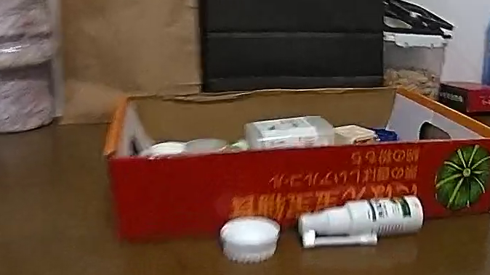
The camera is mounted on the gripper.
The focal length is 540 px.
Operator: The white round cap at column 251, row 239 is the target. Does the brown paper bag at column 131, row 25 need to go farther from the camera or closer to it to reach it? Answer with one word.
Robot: closer
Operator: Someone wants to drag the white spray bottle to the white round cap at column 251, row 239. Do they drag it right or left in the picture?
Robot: left
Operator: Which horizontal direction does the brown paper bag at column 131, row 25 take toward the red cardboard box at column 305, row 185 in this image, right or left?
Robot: right
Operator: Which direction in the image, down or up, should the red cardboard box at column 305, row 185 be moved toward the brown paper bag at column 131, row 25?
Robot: up
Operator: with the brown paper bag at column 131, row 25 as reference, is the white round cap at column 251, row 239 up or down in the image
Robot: down
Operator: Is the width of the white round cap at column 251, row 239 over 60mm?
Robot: no
